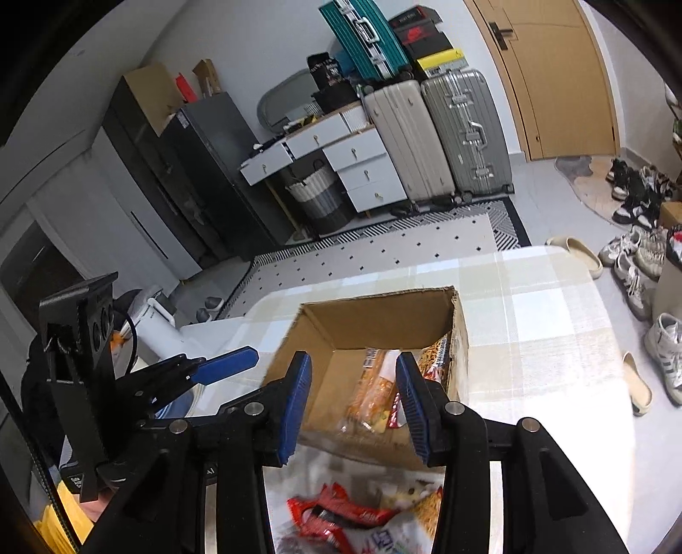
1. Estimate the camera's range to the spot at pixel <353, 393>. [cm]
32.1 centimeters.
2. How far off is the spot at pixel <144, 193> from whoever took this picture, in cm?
217.5 centimeters.
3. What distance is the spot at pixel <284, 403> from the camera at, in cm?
8.0 centimeters.
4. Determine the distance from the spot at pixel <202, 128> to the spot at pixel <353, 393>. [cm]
217.1 centimeters.
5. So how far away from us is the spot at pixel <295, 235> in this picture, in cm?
224.8 centimeters.
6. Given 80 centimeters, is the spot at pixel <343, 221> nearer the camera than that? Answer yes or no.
No.
